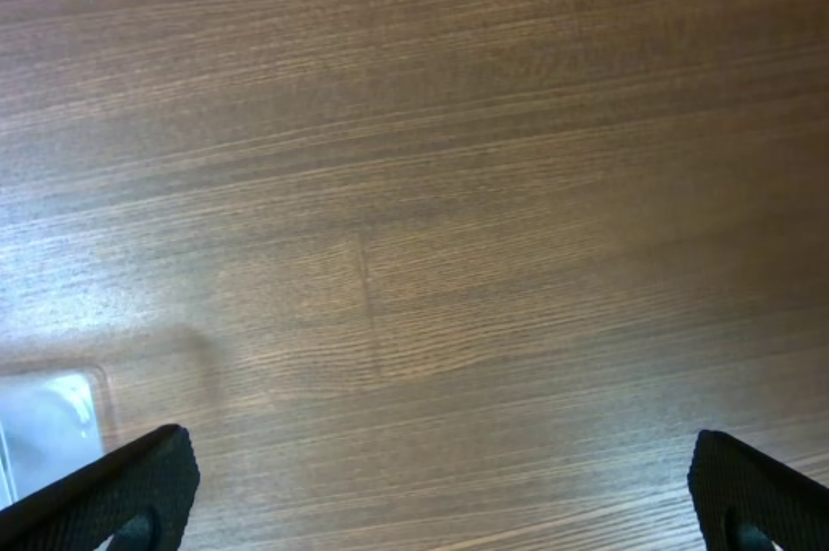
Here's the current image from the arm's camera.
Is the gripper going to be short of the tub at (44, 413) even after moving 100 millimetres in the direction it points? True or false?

true

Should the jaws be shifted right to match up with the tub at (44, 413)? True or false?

false

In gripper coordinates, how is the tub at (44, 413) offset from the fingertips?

left 259 millimetres, down 151 millimetres, forward 183 millimetres

